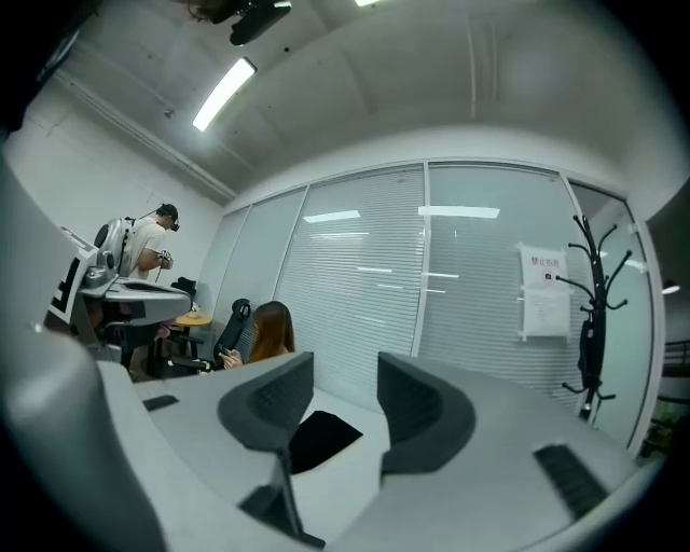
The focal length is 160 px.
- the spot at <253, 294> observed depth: 1.357m
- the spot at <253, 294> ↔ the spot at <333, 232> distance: 0.918m
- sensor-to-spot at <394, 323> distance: 0.797m
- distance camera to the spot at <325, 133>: 1.709m
